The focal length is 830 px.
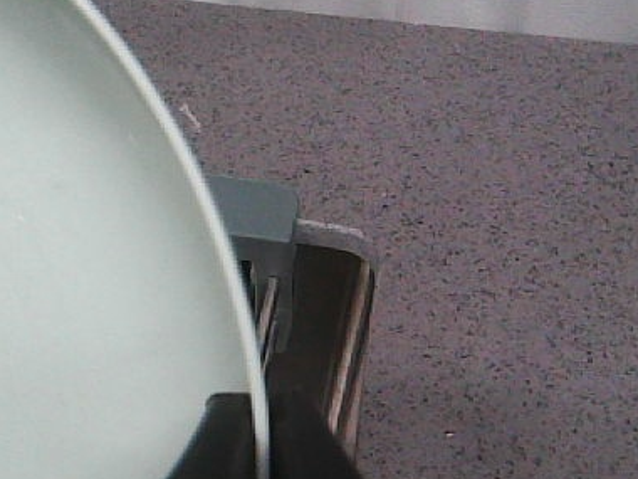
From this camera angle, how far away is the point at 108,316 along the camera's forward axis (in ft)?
0.46

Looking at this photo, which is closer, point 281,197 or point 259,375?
point 259,375

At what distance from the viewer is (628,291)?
0.37 m

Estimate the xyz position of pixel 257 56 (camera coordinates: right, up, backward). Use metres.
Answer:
(-0.036, 0.105, -0.475)

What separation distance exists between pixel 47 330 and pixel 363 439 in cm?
18.8

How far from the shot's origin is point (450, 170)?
1.365ft

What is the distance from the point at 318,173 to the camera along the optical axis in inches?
16.17

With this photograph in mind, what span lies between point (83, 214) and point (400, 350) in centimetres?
21.8

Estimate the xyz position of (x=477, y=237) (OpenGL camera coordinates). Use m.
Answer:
(0.072, 0.001, -0.386)

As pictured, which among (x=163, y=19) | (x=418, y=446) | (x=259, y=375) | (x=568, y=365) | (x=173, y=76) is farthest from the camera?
(x=163, y=19)

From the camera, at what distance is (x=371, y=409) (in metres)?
0.32

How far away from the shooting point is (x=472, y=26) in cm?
50.6

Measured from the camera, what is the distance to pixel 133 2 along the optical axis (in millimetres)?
508

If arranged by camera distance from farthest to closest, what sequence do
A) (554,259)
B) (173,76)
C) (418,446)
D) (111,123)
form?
(173,76), (554,259), (418,446), (111,123)

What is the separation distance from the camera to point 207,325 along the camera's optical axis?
13.1 centimetres

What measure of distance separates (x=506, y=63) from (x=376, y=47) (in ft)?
0.24

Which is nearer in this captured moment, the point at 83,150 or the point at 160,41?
the point at 83,150

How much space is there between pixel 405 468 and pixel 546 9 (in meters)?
0.30

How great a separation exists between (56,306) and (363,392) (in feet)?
0.65

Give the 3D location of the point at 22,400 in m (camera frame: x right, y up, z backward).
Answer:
(-0.053, -0.029, -0.144)

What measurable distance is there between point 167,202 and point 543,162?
323 millimetres

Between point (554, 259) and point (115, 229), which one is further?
point (554, 259)

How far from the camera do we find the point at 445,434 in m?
0.31
